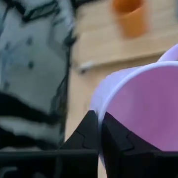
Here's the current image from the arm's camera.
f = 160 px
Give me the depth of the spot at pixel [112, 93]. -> About 8.8 centimetres.
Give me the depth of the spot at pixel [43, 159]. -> About 3.4 centimetres.
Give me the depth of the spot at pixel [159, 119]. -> About 14.8 centimetres.
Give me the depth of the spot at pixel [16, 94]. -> About 174.2 centimetres.
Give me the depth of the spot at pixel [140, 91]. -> About 15.0 centimetres.
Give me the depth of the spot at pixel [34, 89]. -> About 166.4 centimetres.
